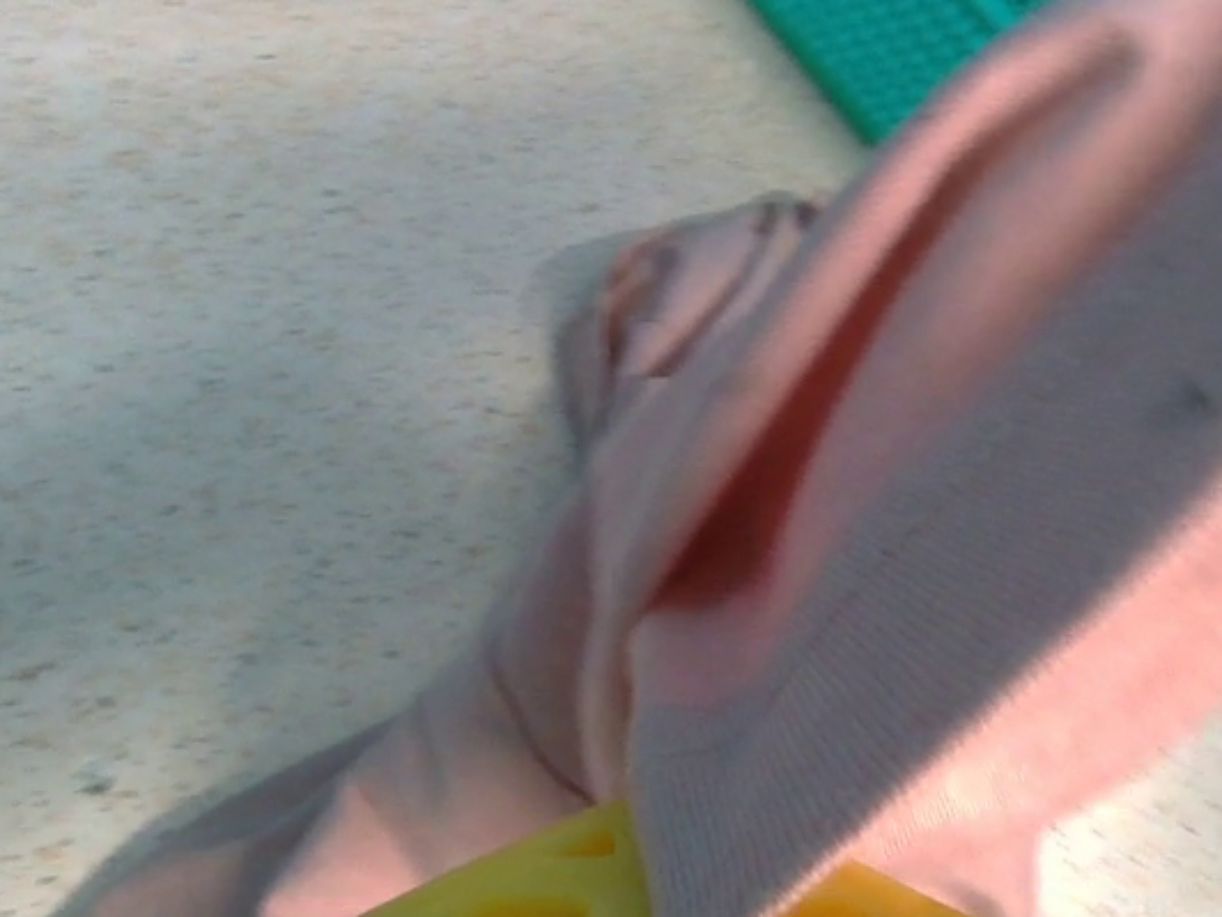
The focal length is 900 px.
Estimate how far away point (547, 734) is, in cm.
25.6
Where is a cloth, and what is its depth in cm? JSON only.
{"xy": [981, 467], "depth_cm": 6.6}
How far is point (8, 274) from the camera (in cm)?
27.2
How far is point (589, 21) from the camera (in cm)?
44.6
